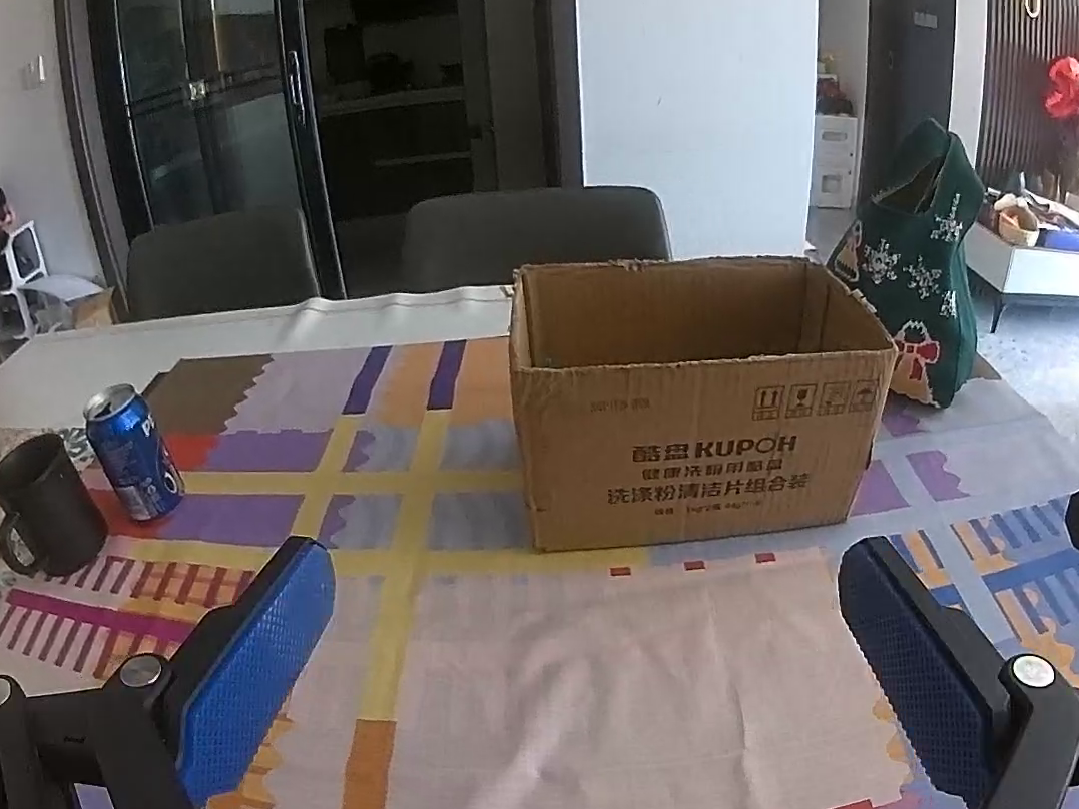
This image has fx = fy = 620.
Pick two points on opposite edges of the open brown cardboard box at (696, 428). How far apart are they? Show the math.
True size ~ 21.0 cm
Edge pixels: (696, 259), (696, 541)
Size in pixels = 541 - 259 = 282 px
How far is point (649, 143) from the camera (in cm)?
146.3
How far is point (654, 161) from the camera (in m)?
1.49
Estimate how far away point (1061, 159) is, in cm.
207.6
